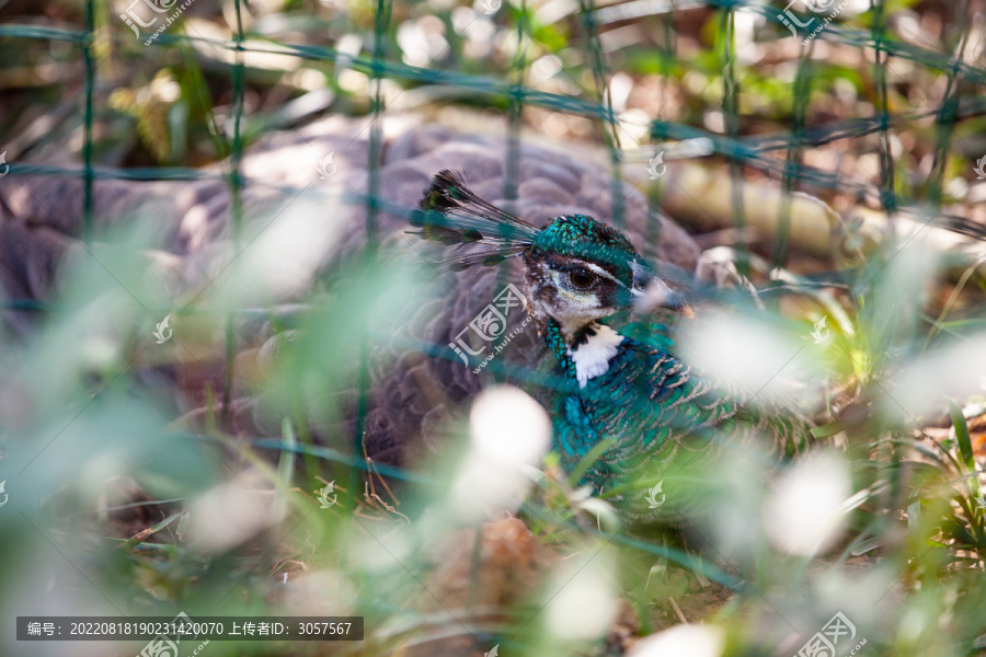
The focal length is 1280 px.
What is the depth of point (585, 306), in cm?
53.1
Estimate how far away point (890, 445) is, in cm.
51.6
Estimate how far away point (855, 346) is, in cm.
57.0
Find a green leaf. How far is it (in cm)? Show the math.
Position in the image: (962, 436)
Endpoints: (952, 401), (971, 471)
Span in the image = √((971 − 952)² + (471 − 401)²) = 73 px
Actual span ≈ 3.0 cm
Depth = focal length × actual span / span in the image = 1280 × 3.0 / 73 = 52.6 cm
